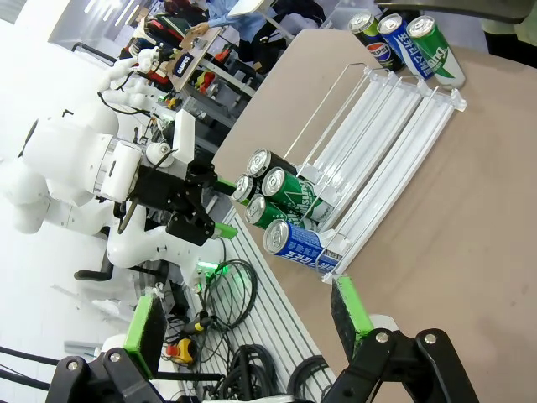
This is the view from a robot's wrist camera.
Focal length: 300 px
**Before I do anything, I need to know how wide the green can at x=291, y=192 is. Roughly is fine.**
0.05 meters

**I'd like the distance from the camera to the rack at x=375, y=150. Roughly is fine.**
0.52 meters

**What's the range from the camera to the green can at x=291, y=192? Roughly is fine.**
0.48 meters

